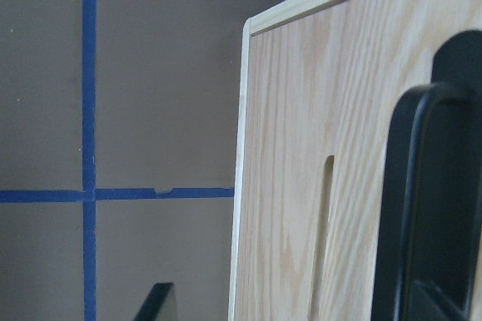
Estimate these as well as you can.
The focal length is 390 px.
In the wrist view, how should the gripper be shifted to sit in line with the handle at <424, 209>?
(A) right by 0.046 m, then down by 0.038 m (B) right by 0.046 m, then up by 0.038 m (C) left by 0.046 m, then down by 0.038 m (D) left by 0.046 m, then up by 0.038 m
B
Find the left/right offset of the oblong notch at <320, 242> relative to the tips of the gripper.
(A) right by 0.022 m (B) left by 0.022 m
A
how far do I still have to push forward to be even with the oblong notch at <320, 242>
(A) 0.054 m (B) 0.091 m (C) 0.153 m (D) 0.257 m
B
